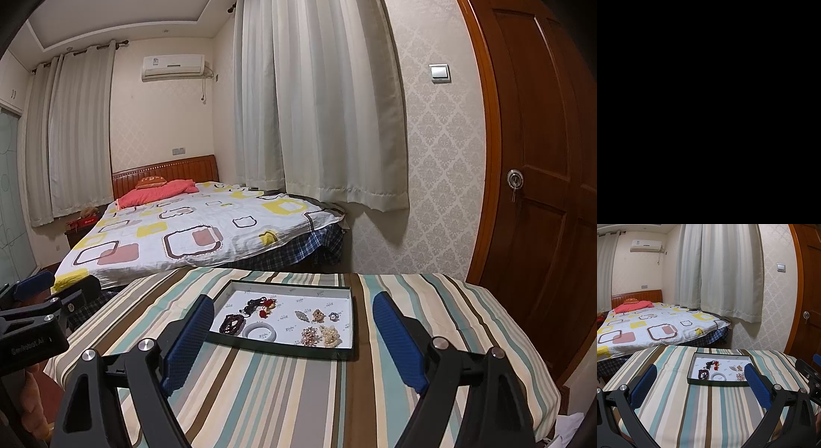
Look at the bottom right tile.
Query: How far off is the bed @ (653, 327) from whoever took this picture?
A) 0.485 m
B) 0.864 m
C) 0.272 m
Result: B
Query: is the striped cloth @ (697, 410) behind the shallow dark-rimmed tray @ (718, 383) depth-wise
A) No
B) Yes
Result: A
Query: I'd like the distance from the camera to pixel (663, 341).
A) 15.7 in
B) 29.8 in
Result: B
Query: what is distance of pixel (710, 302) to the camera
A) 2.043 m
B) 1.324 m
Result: B
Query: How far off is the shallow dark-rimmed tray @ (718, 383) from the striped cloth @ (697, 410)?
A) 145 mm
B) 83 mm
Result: A
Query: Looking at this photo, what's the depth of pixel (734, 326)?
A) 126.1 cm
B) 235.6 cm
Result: A
